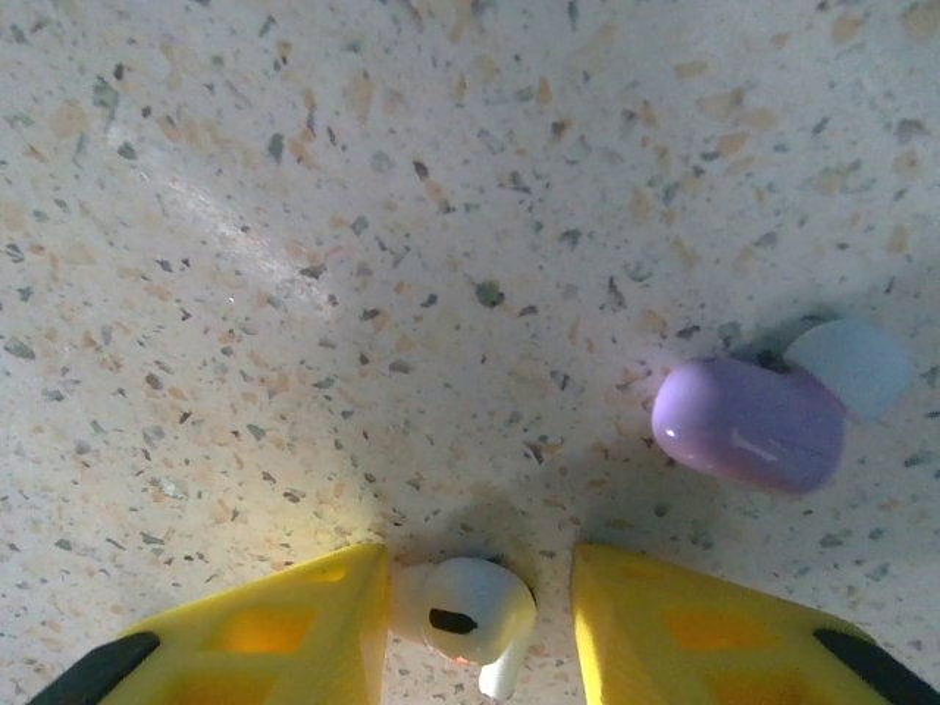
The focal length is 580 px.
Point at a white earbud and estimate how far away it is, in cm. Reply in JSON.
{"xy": [467, 608], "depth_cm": 8.5}
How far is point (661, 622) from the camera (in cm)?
6.7
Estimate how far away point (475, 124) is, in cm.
6.4
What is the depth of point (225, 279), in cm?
7.6
